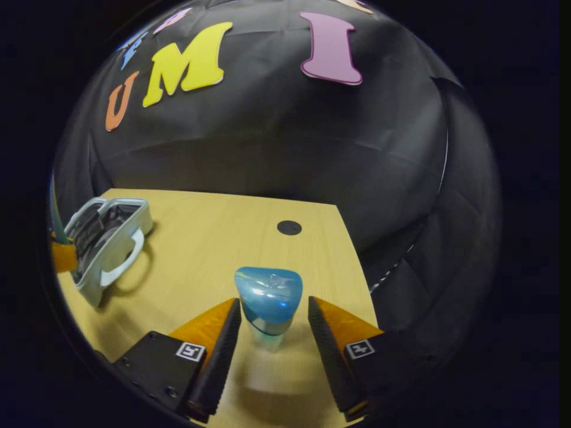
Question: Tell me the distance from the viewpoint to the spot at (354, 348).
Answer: around 6.6 cm

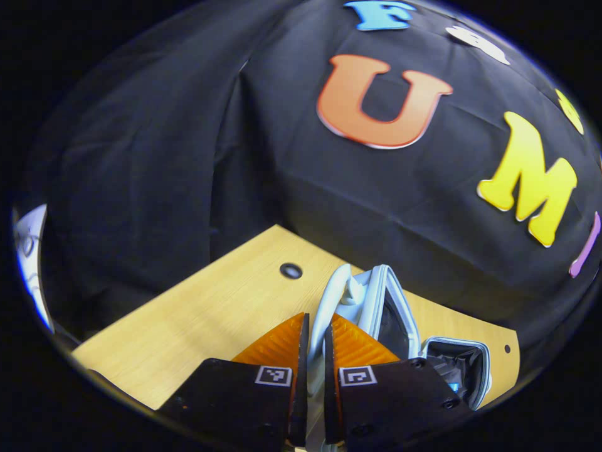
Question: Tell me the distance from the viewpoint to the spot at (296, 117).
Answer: around 40.9 cm

